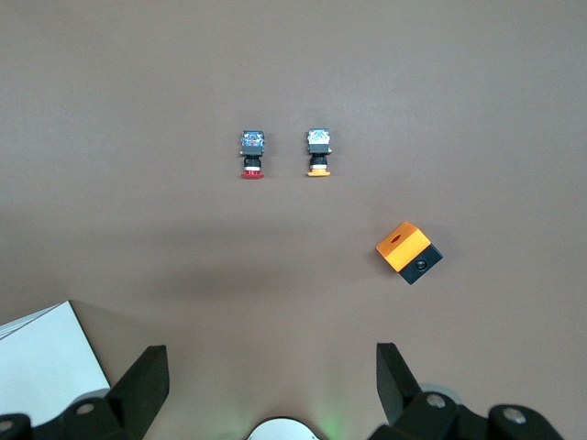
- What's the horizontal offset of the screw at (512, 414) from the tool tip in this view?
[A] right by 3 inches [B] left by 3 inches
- A
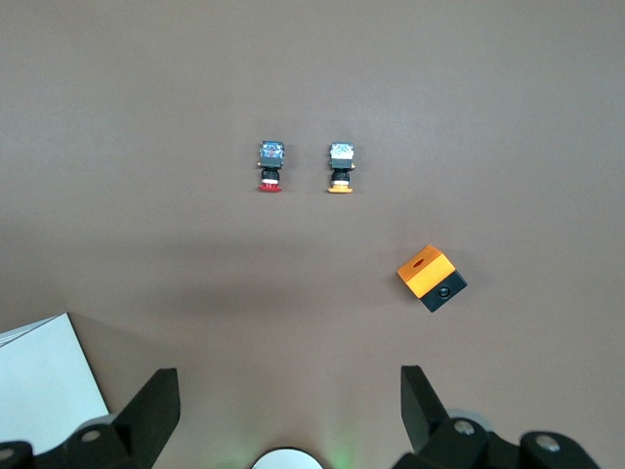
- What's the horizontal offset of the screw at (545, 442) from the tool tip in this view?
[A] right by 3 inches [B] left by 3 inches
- A
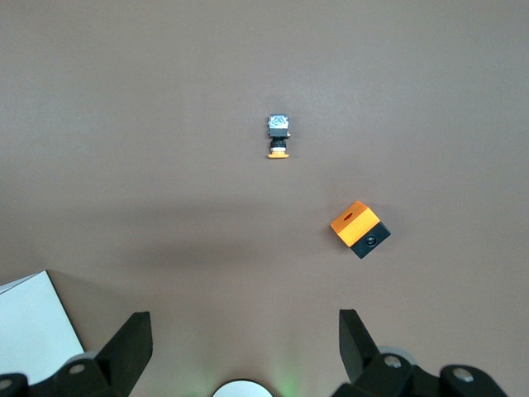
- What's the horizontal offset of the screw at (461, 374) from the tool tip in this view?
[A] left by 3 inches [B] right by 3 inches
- B
